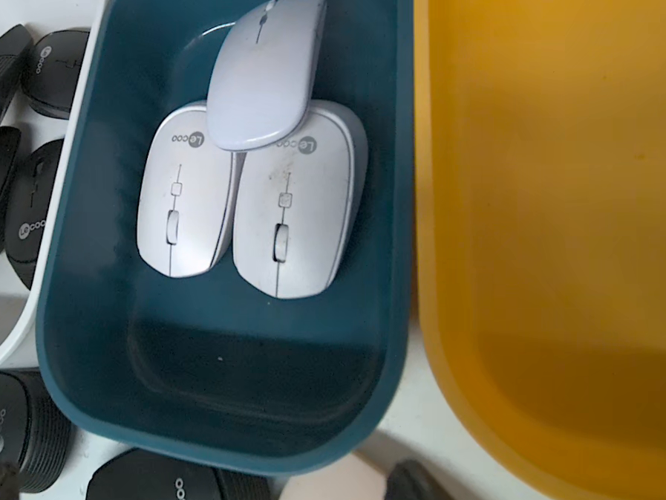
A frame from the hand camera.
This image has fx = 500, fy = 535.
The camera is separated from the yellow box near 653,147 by 0.248 meters.
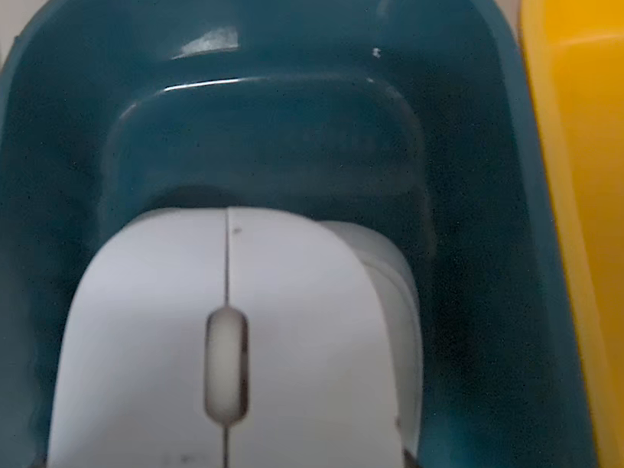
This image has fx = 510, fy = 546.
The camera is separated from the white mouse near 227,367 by 0.081 meters.
